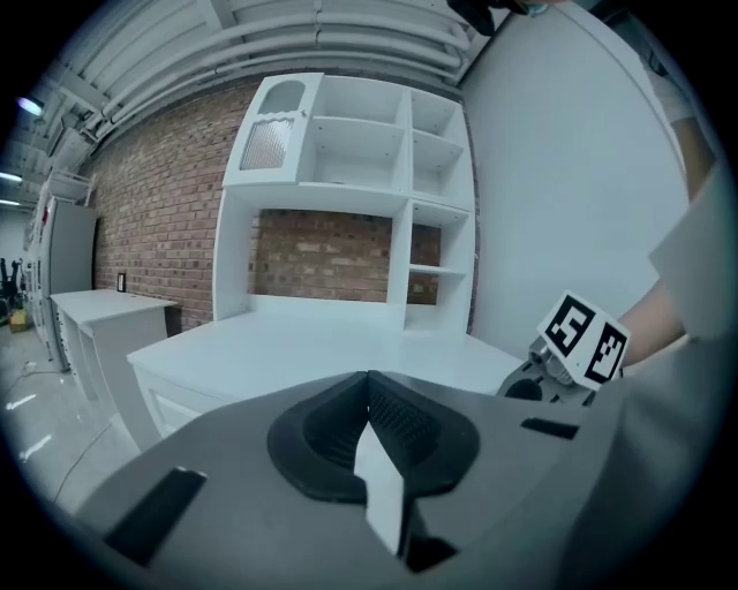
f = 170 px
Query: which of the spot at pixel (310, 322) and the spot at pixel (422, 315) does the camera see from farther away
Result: the spot at pixel (422, 315)
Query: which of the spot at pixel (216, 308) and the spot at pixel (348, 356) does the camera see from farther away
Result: the spot at pixel (216, 308)
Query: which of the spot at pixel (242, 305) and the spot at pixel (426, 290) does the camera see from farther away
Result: the spot at pixel (426, 290)
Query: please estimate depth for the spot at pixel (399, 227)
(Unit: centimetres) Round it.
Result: 70 centimetres
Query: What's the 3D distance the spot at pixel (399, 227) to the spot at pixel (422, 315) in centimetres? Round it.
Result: 46 centimetres
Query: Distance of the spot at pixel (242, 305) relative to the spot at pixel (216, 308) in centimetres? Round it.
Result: 19 centimetres
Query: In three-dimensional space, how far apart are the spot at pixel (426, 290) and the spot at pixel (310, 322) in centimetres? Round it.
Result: 65 centimetres
